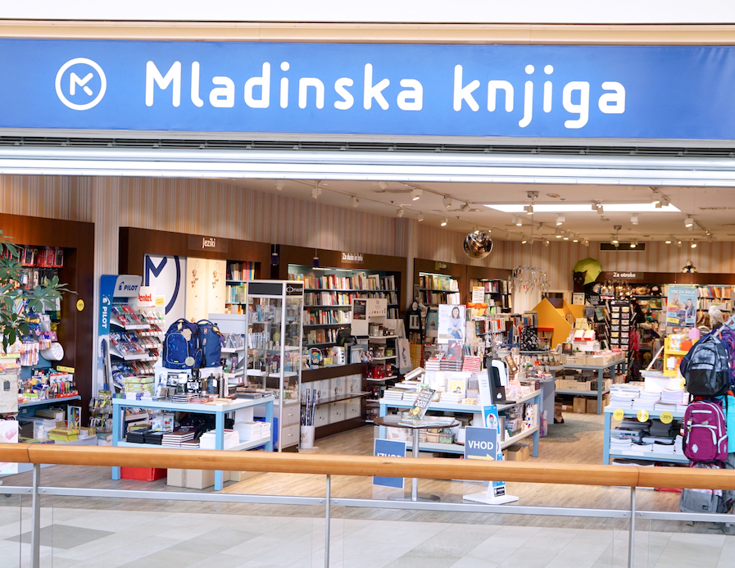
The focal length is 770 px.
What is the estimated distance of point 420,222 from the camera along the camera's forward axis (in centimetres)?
1480

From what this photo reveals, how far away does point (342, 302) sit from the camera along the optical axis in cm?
1183

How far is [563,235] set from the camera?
57.6ft

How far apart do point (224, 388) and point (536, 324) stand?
10.1 m

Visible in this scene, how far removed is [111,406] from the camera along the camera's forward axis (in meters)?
8.23

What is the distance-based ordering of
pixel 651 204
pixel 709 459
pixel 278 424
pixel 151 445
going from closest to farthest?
pixel 709 459 → pixel 151 445 → pixel 278 424 → pixel 651 204

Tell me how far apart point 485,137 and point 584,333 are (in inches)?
432

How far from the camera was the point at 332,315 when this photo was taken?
11.4m

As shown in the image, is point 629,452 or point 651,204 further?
point 651,204

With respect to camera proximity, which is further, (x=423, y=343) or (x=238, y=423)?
(x=423, y=343)

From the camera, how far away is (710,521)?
2527 mm

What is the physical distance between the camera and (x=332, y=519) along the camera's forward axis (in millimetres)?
2643

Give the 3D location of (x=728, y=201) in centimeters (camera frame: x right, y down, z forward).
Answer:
(499, -114, 1068)

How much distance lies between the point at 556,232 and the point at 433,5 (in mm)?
14466

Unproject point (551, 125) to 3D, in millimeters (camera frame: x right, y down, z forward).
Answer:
(673, -580, 2834)

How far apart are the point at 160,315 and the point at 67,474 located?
635 cm

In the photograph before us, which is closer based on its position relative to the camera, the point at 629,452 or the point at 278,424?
the point at 629,452

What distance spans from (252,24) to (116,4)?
0.57 m

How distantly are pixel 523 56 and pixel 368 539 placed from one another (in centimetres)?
182

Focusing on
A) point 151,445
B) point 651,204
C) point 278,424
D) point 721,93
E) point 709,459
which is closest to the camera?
point 721,93

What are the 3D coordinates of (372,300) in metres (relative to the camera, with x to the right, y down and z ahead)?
(0.08, 0.26, 12.16)

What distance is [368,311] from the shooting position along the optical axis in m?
12.1

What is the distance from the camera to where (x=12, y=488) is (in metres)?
2.70
